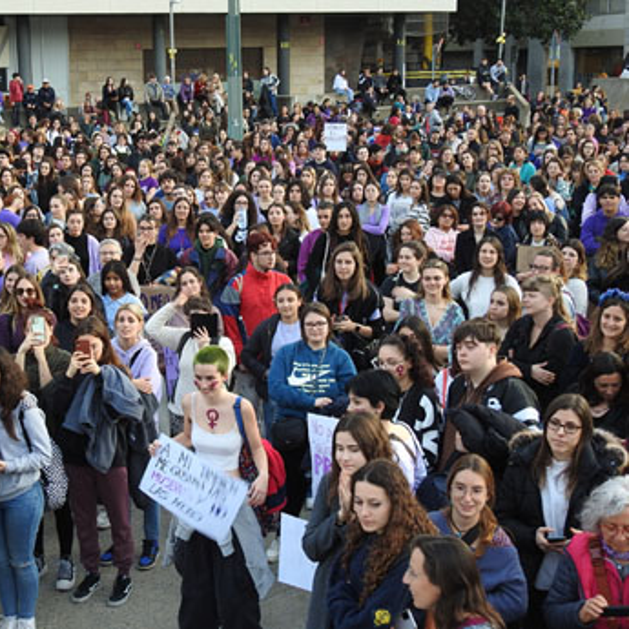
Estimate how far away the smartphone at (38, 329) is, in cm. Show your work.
Edge pixels: (37, 315), (38, 341)
Physical size across the line of sight ≈ 14.9 cm
Size in pixels = √((38 - 37)² + (341 - 315)²) = 26 px
Focal length ≈ 1140 px
Distance from the camera = focal length · physical size / size in pixels = 1140 · 14.9 / 26 = 653.3 cm
